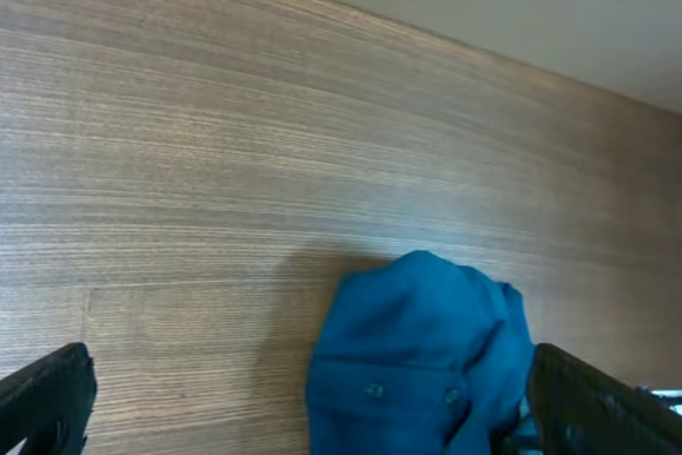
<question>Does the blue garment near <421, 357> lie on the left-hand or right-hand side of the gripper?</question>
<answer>right</answer>
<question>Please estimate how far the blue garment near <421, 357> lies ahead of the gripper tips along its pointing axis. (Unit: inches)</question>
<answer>7.6</answer>
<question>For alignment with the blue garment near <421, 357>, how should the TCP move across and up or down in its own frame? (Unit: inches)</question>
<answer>right 3.3 and down 7.4</answer>
